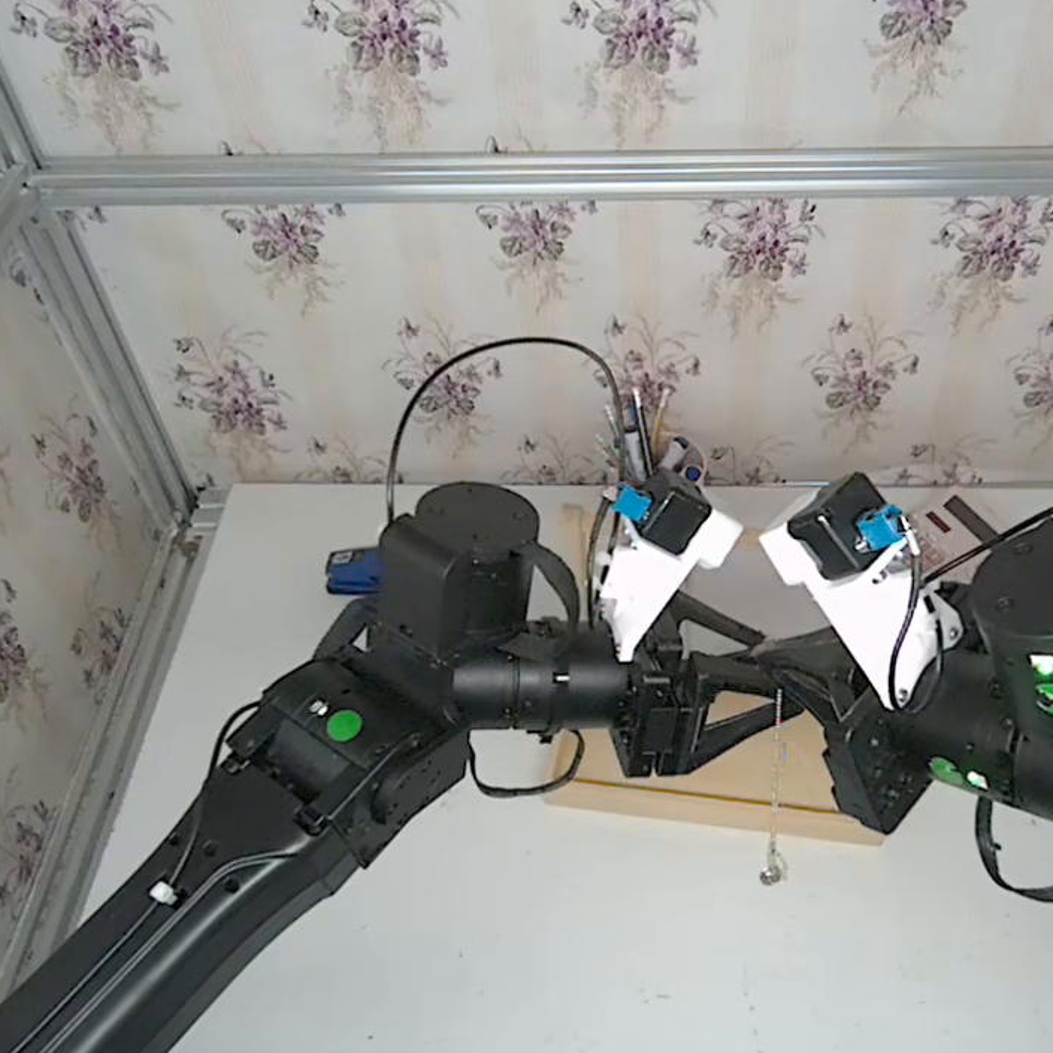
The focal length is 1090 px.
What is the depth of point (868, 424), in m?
1.22
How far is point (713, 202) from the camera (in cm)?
102.1
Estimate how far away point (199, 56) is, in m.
0.90
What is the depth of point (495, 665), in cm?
53.4
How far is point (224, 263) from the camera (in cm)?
104.2
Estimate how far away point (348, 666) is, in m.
0.53
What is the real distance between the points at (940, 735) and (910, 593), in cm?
6.7
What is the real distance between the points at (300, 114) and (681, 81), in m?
0.33
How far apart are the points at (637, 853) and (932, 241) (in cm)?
64.4
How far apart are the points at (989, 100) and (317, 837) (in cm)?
84.5
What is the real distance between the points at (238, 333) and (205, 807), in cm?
77.5
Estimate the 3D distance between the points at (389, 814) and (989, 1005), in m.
0.59
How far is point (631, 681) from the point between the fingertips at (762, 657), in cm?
6.7
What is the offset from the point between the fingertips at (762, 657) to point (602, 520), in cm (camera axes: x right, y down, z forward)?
-7.9, -6.7, -2.0
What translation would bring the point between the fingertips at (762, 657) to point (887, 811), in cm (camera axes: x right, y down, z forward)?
4.7, 6.1, -7.7
